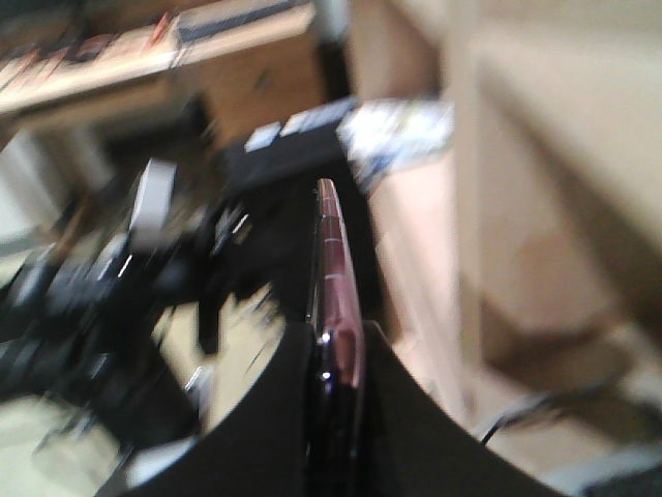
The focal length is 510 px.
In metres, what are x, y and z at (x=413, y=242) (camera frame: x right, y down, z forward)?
(0.111, 0.011, 0.725)

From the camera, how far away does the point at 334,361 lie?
0.095 m

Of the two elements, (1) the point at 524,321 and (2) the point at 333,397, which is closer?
(2) the point at 333,397

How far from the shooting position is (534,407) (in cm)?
50.3

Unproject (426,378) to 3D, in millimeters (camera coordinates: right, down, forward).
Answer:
(139, 217, 780)

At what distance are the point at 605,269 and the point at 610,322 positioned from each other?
0.081 meters

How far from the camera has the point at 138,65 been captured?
166.3 cm

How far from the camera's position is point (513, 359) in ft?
1.711

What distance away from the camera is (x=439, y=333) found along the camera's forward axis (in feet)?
1.981

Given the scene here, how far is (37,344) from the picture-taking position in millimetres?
375

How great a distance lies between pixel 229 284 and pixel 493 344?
26.1cm

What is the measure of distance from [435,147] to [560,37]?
0.569 meters

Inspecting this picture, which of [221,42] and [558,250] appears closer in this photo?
[558,250]

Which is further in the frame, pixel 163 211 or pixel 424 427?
pixel 163 211

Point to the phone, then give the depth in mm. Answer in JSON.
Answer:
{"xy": [334, 249], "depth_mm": 123}

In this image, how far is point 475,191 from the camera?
389mm

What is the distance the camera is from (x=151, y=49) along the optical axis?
178.5cm

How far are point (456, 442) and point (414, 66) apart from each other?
3.123 feet
